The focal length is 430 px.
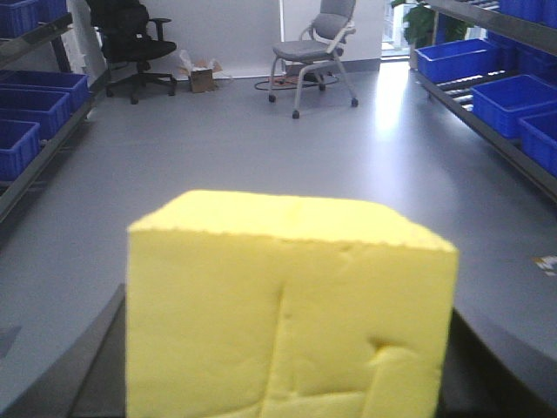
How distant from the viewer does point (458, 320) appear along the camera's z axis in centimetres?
9.6

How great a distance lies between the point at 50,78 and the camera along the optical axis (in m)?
2.87

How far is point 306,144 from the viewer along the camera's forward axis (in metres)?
2.76

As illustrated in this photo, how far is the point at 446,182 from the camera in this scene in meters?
2.23

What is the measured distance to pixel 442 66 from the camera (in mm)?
2905

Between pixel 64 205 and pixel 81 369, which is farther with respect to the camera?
pixel 64 205

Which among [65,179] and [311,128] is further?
[311,128]

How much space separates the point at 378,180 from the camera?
7.512ft

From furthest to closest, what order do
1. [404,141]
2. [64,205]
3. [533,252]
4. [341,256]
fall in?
[404,141]
[64,205]
[533,252]
[341,256]

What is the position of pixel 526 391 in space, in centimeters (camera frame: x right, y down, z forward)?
(4.1, 3.3, 7.2)

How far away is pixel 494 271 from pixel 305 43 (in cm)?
226.7

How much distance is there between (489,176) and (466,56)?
40.79 inches

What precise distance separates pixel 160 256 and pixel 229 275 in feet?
0.04

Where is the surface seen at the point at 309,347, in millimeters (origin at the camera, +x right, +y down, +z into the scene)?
(5, 27, 77)

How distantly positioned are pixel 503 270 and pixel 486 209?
1.388ft

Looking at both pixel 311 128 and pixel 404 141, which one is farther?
pixel 311 128

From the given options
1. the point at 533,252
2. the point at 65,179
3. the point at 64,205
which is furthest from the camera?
the point at 65,179

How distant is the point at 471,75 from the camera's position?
9.612ft

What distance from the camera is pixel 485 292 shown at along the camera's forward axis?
1.56 meters

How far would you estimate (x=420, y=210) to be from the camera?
79.74 inches

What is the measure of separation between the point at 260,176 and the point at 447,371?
7.677 feet

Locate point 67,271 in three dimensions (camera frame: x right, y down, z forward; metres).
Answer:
(-0.877, 0.321, 1.781)

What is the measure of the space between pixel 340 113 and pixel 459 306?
10.347 ft
